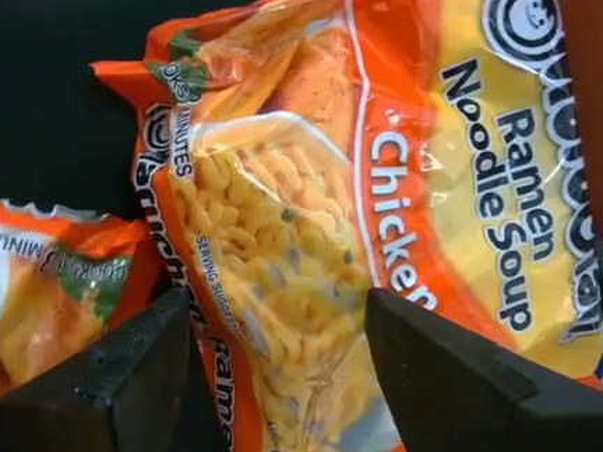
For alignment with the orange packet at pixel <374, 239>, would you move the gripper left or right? Pretty sure it's right.
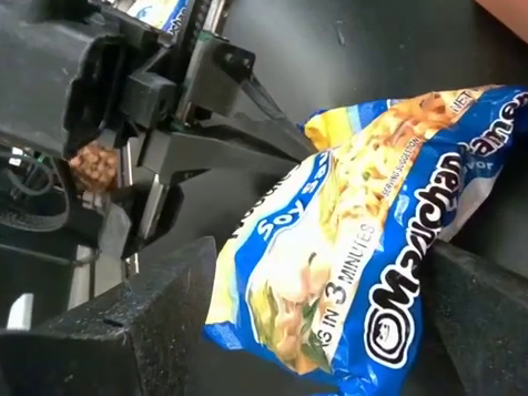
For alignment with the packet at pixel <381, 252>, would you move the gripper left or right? Pretty sure it's right.
